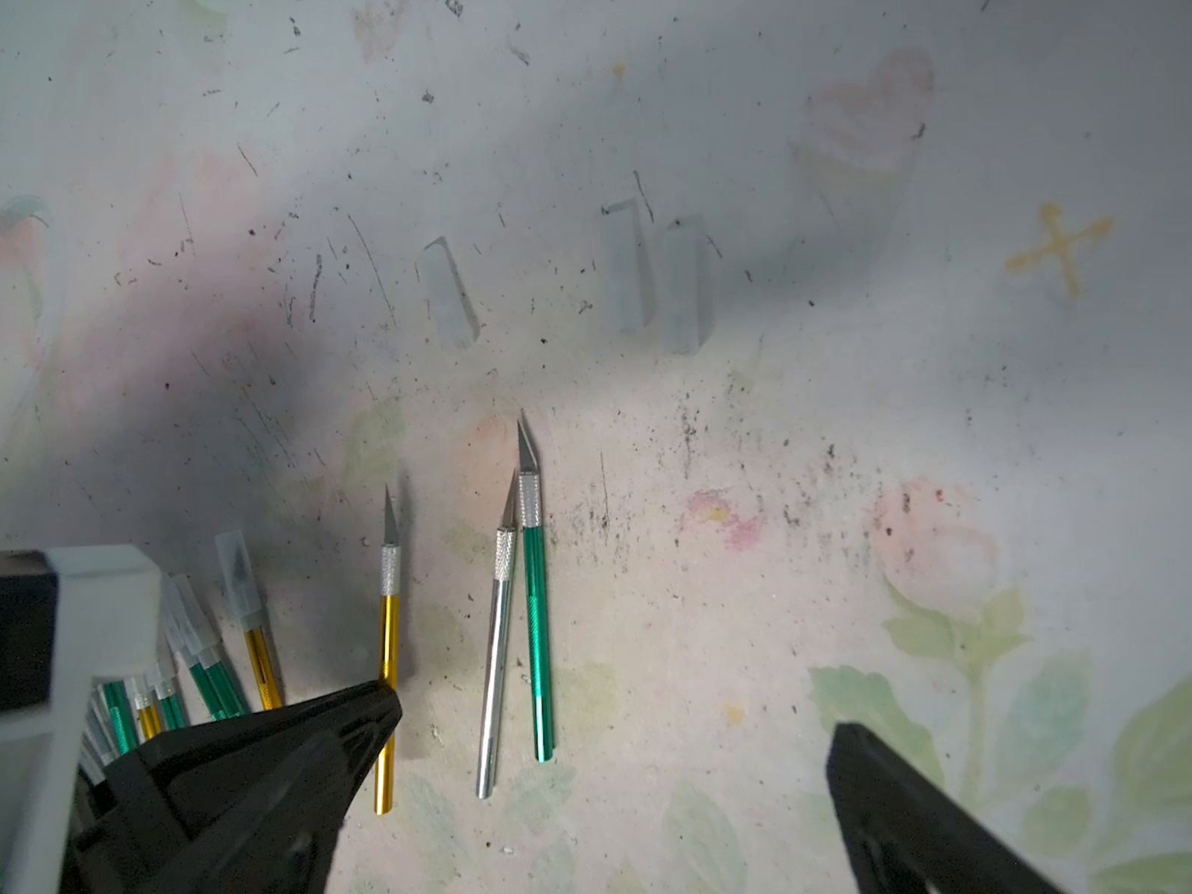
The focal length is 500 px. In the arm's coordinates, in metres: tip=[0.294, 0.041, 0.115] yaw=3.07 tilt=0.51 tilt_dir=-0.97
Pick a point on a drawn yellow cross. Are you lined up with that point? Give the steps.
Drawn yellow cross: at (1097, 231)
Going straight down, the gripper lands at: (669, 582)
Offset right in the image ≈ 0.123 m
Offset up in the image ≈ 0.111 m
Image right, in the arm's axes = (cos(yaw), sin(yaw)) = (cos(3.07), sin(3.07)) = (-0.997, 0.072)
Image up, in the arm's axes = (-sin(yaw), cos(yaw)) = (-0.072, -0.997)
Move = offset right × image right + offset up × image up = 0.123 × (-0.997, 0.072) + 0.111 × (-0.072, -0.997) = (-0.131, -0.102) m
Goal = tip + move = (0.294, 0.041) + (-0.131, -0.102) = (0.163, -0.061) m
Length of the move = √((-0.131)² + (-0.102)²) = 0.166 m
Lined up (within 0.02 m)? 0.166 ≥ 0.02, so no
